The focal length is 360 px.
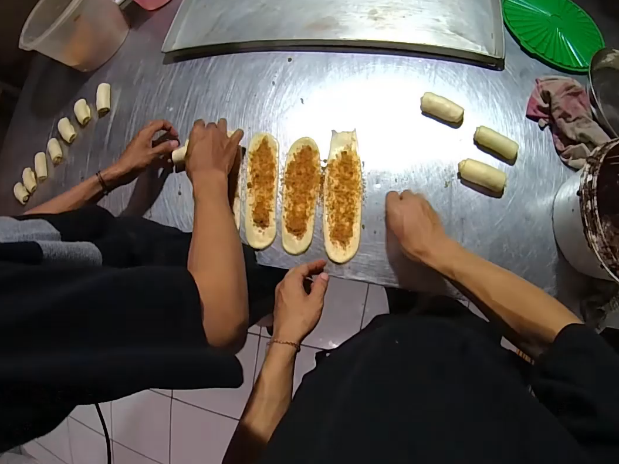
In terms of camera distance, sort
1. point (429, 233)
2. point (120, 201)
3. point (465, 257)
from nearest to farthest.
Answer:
point (465, 257)
point (429, 233)
point (120, 201)

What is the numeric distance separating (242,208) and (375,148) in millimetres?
252

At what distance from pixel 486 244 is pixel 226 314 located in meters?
0.432

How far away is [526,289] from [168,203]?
0.623 metres

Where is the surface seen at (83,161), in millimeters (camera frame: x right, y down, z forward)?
(-552, -194, 753)

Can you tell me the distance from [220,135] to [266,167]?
0.333 feet

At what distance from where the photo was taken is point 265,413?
0.404 meters

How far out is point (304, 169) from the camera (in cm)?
61.9

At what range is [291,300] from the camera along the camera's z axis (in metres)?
0.486

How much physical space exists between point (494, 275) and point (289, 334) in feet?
0.903

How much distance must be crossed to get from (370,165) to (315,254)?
0.588ft

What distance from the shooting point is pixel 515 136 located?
56.1 cm

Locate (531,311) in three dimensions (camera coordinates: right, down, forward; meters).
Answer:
(0.246, 0.081, 0.339)

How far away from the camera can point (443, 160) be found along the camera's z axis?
58.2cm

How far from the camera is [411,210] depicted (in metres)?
0.495

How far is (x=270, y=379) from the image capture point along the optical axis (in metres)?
0.428

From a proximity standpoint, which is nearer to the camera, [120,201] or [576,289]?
[576,289]

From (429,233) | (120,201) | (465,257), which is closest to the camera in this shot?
(465,257)

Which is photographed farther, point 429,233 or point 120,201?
point 120,201

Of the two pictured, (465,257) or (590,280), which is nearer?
(465,257)

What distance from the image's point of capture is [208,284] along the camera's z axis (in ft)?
1.154

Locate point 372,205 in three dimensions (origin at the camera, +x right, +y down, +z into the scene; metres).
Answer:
(0.103, -0.046, 0.595)

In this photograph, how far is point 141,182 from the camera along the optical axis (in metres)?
0.701
